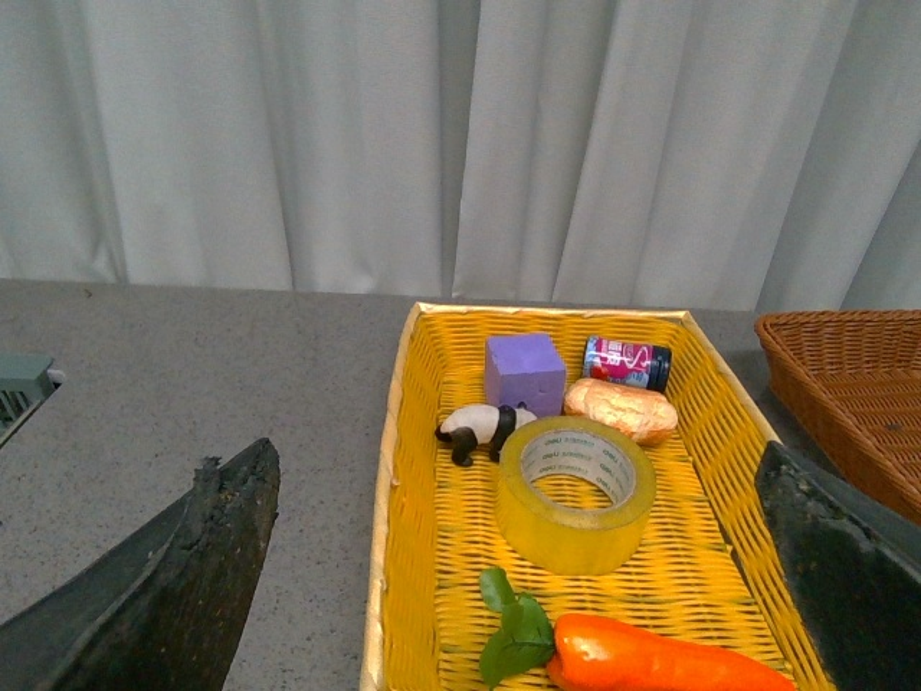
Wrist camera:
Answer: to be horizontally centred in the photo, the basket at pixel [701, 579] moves left.
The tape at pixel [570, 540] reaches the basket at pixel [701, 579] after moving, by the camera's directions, 95 millimetres right, 34 millimetres down and 22 millimetres forward.
